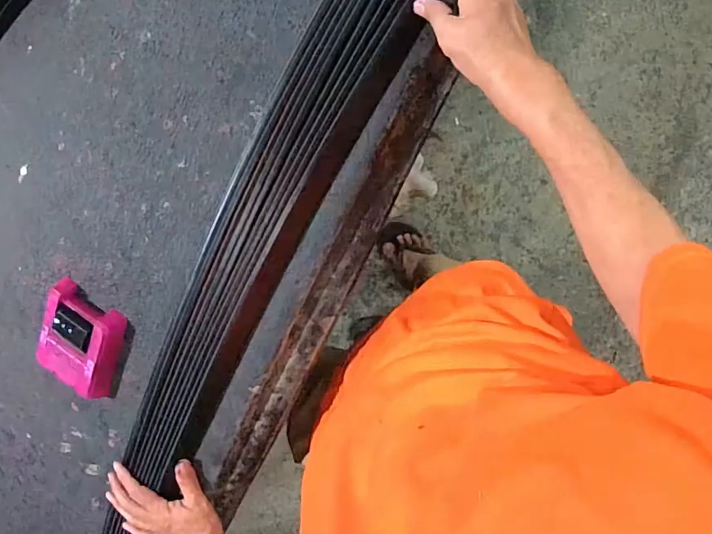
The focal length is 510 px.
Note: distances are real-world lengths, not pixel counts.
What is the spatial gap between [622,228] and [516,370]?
0.133m

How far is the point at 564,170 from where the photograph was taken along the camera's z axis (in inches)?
13.92

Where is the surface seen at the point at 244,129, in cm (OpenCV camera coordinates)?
(-10.8, -13.0, 46.4)

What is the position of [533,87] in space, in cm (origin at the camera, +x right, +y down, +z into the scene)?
(13.3, -13.4, 34.6)

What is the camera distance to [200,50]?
46.1 cm

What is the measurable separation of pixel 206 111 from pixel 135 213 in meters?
0.132

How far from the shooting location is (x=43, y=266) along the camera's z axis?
524 mm

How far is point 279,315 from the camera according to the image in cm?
49.5

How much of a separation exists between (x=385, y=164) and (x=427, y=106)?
0.069 metres

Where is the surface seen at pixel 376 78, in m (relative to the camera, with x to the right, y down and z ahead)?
(0.018, -0.169, 0.433)

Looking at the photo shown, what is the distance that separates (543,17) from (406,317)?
40.35 inches

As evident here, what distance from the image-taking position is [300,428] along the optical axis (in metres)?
0.659

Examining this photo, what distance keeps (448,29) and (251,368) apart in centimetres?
37.4

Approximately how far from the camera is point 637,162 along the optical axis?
1186mm

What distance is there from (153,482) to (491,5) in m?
0.595

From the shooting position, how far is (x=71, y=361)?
49.7 centimetres

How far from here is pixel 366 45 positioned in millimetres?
420

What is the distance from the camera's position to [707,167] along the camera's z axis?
1.175 metres
